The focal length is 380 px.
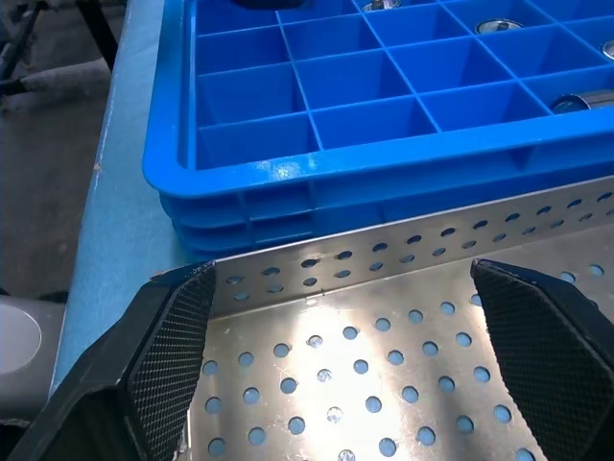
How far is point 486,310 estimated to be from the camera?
0.315ft

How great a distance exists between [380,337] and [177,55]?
17.4 centimetres

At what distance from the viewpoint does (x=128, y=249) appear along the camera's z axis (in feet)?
0.66

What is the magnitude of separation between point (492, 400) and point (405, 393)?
0.03 meters

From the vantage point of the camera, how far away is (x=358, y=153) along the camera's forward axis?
0.14m

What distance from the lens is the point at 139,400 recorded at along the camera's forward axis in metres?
0.06

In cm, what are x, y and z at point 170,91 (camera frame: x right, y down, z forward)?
(-6.2, -6.5, 17.7)

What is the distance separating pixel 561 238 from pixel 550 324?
5.43 inches

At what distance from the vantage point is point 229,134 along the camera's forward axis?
0.641 feet

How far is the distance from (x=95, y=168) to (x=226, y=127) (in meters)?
0.11

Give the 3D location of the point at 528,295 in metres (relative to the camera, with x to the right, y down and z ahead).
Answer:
(0.046, 0.013, 0.077)

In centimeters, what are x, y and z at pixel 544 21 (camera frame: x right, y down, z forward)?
(15.9, -13.8, 24.7)

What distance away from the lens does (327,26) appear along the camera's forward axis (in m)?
0.26

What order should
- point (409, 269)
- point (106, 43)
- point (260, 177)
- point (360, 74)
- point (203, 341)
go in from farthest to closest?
point (106, 43)
point (360, 74)
point (409, 269)
point (260, 177)
point (203, 341)

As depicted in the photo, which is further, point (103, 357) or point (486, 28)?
point (486, 28)

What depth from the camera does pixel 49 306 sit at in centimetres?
30.6

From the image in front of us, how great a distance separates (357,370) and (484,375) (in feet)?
0.16

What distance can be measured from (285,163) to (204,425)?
0.340 ft

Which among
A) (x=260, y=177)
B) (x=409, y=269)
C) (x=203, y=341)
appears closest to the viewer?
(x=203, y=341)

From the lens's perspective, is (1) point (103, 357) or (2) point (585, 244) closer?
(1) point (103, 357)

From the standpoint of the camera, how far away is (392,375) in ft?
0.49

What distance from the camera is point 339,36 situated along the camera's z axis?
268mm

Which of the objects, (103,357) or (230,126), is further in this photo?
(230,126)
